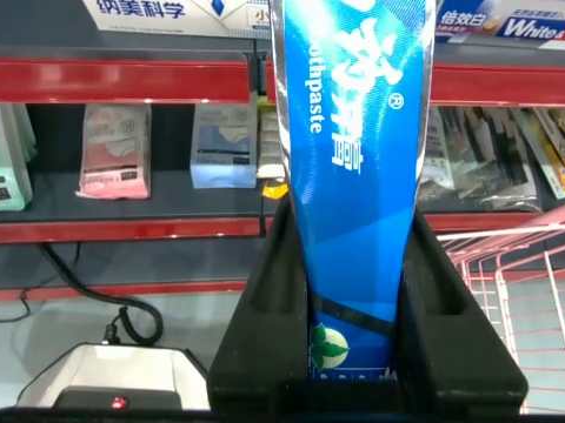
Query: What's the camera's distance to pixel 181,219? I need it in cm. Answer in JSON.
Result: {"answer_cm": 72.8}
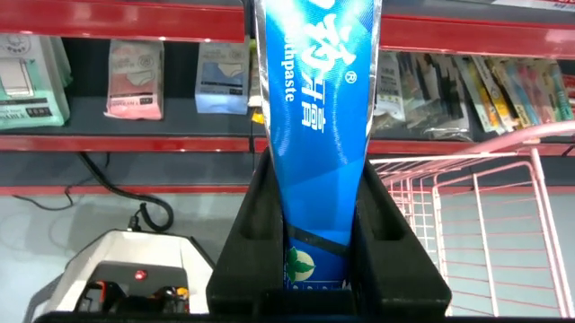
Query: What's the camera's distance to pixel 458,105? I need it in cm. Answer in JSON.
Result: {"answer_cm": 71.9}
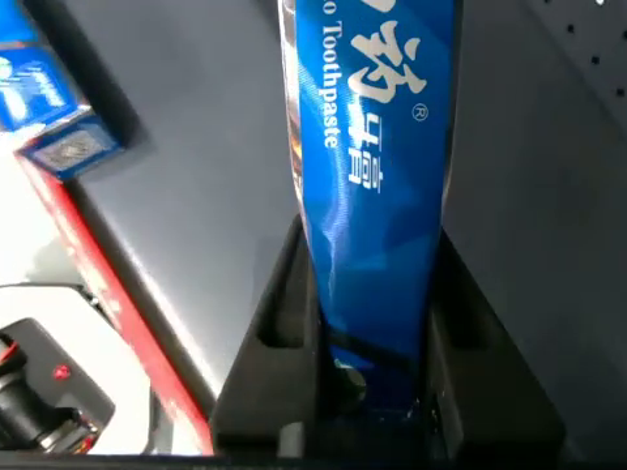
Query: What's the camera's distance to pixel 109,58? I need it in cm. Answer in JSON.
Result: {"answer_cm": 22.4}
